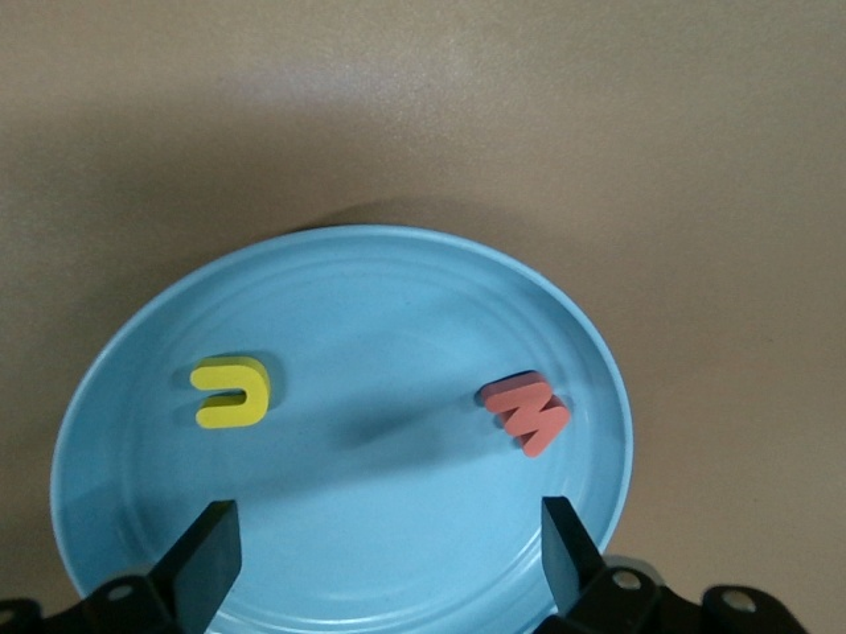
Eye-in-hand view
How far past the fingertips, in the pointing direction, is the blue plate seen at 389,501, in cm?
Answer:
3.9
